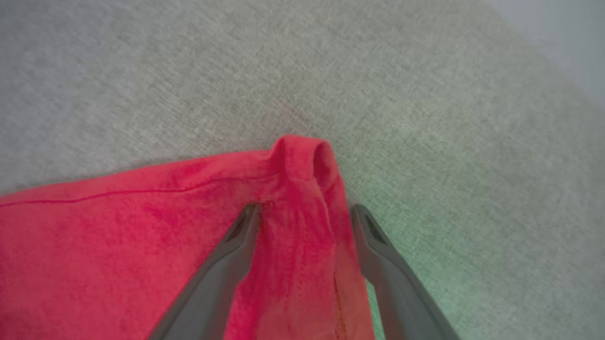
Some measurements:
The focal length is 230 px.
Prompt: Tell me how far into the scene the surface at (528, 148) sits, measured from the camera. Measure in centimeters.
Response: around 12.1 centimeters

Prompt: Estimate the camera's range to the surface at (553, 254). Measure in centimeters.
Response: around 11.8 centimeters

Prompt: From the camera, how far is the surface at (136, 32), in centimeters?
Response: around 10.3 centimeters

